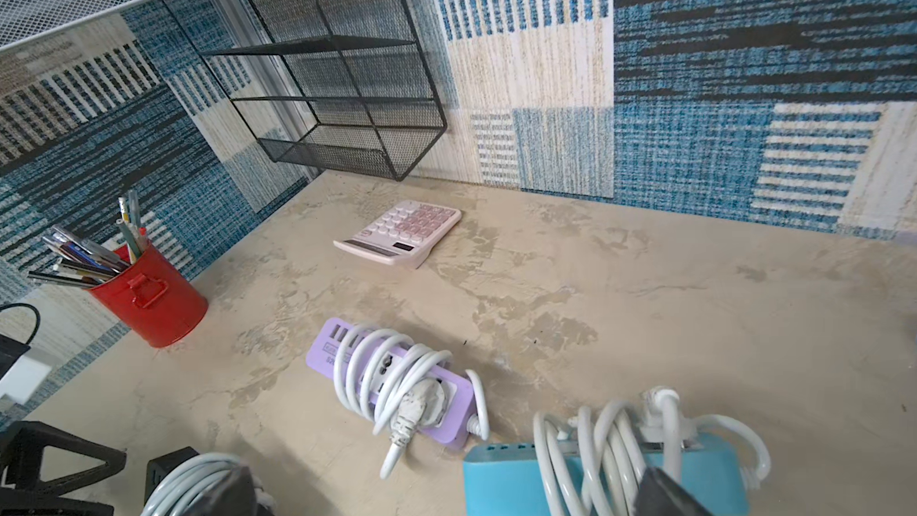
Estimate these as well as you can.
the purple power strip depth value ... 30.1 centimetres
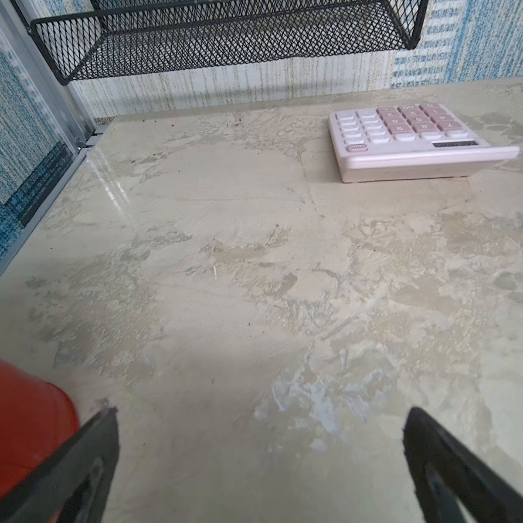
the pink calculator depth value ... 24.9 centimetres
